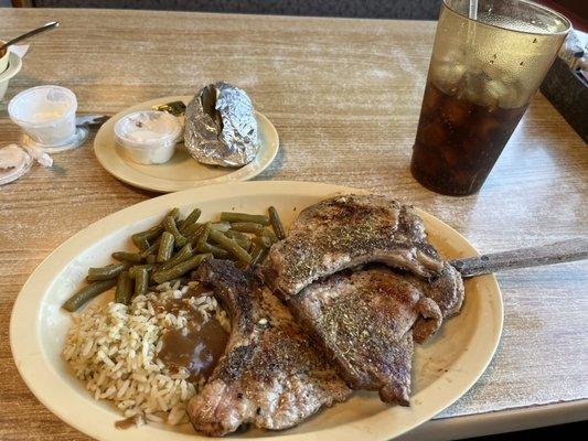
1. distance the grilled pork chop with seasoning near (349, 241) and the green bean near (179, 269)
0.127 m
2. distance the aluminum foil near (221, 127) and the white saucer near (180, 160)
0.051 m
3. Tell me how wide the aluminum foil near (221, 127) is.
0.062 m
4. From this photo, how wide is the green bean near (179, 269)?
0.008 m
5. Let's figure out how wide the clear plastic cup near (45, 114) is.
0.059 m
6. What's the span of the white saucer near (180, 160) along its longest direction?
0.151 m
